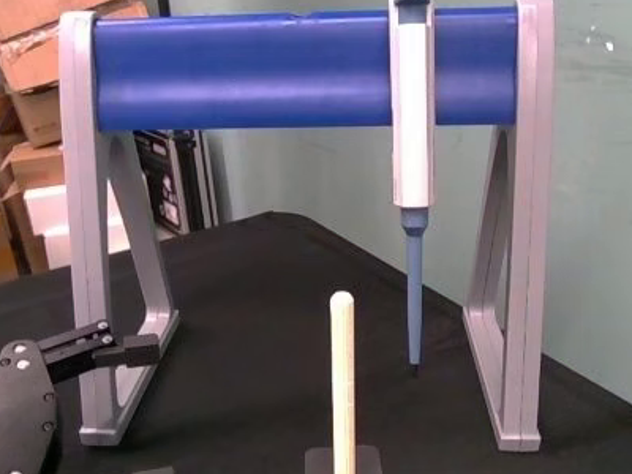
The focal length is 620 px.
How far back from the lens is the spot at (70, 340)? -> 319 mm, roughly.
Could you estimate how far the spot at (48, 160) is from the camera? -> The depth is 1576 mm.
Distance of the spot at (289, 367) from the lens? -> I'd estimate 503 mm.
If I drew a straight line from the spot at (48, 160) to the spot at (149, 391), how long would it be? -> Estimated: 1270 mm.
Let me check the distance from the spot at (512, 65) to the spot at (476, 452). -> Looks like 248 mm.
